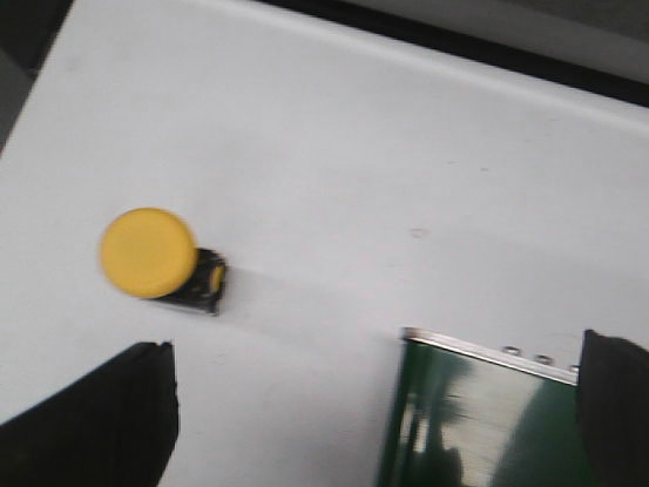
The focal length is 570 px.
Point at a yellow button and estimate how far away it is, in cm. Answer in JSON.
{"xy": [147, 248], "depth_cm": 23.2}
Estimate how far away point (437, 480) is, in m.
0.221
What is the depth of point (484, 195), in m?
0.327
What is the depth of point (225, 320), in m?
0.299
